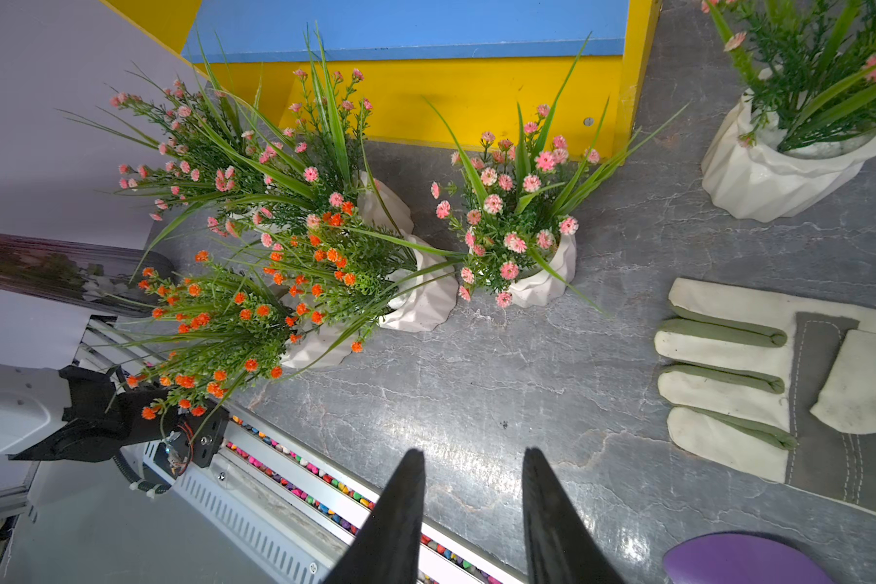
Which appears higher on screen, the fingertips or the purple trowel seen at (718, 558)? the fingertips
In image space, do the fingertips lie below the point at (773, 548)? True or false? false
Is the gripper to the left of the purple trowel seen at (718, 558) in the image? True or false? true
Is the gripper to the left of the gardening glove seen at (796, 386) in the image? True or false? true
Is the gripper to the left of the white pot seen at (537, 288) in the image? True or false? true
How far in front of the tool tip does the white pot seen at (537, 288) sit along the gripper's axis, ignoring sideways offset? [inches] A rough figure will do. 7in
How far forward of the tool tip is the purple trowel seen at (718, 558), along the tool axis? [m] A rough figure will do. 0.07m
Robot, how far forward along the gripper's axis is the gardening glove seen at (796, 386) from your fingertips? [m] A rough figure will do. 0.13m
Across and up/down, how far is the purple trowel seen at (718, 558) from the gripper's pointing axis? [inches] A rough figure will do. 7in right and 8in down
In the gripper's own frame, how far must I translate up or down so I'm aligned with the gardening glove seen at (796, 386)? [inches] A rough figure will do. 3in down
